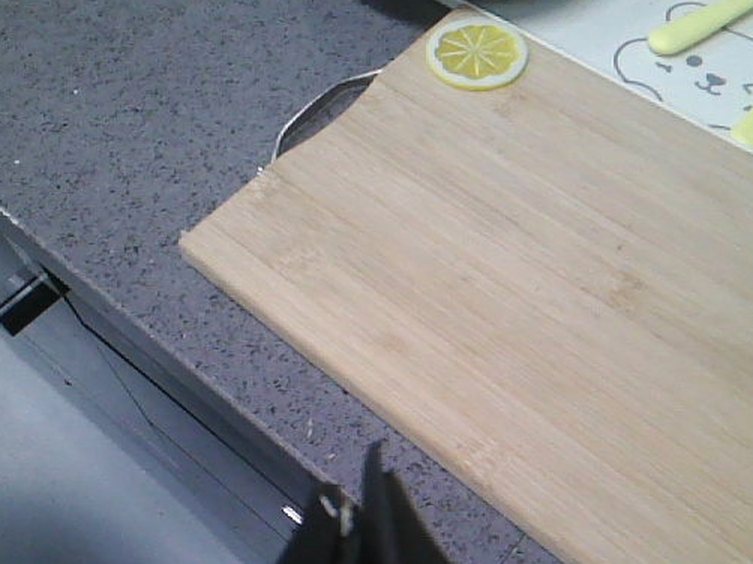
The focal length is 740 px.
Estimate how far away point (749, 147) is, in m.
0.401
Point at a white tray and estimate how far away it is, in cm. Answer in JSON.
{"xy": [597, 29], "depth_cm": 46.2}
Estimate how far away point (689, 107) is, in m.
0.428
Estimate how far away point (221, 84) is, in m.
0.449
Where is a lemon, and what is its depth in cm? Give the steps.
Position in the image: (477, 51)
Opposite edges: (426, 52), (527, 52)
Span in the image = 527 − 426 = 101 px
Actual span ≈ 5.8 cm
Depth = focal length × actual span ÷ span in the image = 740 × 5.8 ÷ 101 = 42.5 cm
